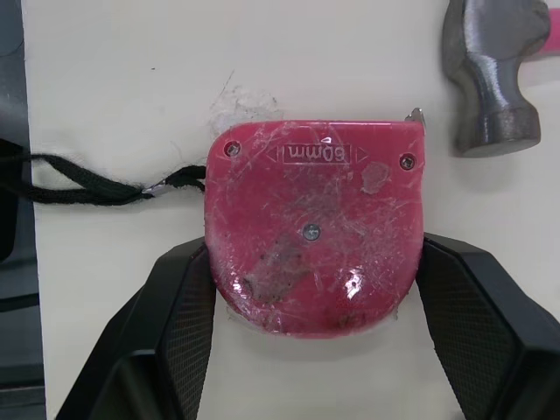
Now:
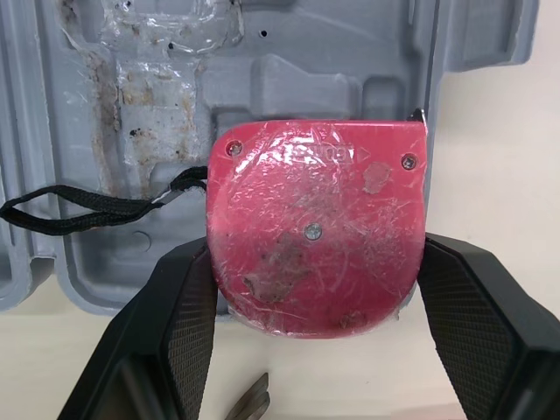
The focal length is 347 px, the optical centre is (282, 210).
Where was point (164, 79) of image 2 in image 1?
out of view
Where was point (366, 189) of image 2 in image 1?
moved
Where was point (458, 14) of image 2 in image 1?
out of view
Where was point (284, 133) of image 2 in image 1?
moved
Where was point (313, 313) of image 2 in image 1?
moved
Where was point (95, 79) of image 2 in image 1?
out of view
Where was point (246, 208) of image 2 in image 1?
moved
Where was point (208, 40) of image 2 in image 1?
out of view
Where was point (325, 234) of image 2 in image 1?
moved
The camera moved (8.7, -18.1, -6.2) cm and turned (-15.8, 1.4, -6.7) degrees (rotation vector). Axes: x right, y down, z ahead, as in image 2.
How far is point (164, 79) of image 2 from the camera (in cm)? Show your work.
Same point in image 1: out of view, so can't triangulate
Depth ≈ 11.4 cm
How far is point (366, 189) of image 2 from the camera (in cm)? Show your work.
Same point in image 1: it moved, so can't triangulate
Depth ≈ 8.9 cm
